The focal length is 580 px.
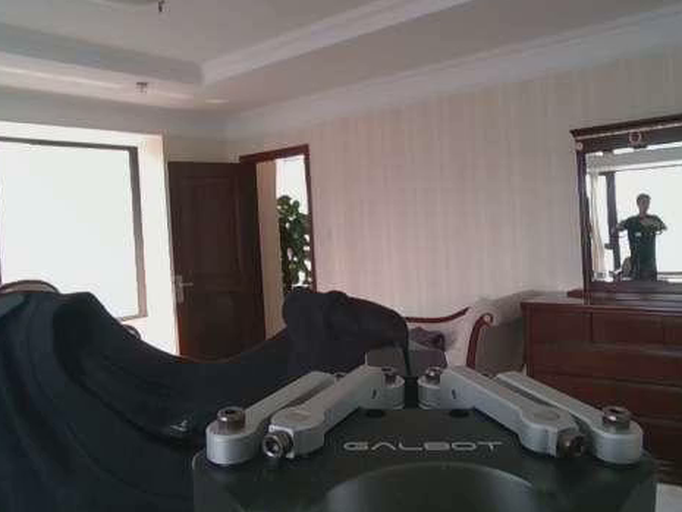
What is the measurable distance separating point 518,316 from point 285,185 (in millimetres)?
2865

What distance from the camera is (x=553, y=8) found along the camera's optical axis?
2.954m

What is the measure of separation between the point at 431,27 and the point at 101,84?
2331 millimetres

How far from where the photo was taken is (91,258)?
520.4cm

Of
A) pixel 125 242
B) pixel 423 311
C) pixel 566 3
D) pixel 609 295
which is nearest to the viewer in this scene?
pixel 566 3

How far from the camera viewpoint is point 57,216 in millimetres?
4983

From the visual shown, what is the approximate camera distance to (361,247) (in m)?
4.690

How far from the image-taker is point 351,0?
118.82 inches

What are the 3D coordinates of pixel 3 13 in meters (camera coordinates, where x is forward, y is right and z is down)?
(2.961, -1.725, -1.242)

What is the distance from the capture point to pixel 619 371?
2960 mm

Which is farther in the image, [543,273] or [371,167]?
[371,167]

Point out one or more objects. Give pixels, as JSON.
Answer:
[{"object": "T-shirt", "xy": [75, 445]}]

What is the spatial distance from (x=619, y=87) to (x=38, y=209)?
14.711ft

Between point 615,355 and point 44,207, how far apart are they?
4.461 metres

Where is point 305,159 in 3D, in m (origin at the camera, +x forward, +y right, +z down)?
(4.996, -0.302, -0.845)

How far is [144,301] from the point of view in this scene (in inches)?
213.34

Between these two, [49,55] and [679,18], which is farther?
[49,55]

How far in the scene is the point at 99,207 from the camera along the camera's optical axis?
5238 millimetres
